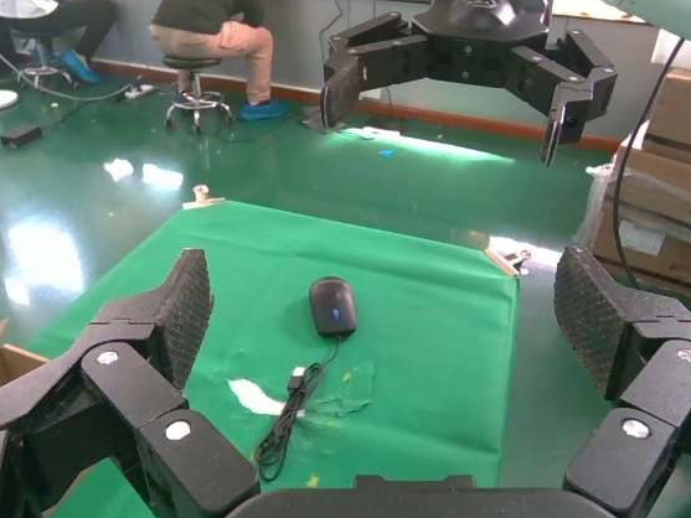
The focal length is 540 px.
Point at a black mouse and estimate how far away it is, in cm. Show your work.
Pixel: (333, 306)
Endpoints: (312, 310), (355, 303)
Apparent size = √((355 - 312)² + (310 - 303)²) = 44 px
True size ≈ 6.1 cm
Distance = focal length · true size / apparent size = 540 · 6.1 / 44 = 74.9 cm
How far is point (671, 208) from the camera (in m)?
2.045
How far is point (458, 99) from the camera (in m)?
3.833
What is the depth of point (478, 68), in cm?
34.6
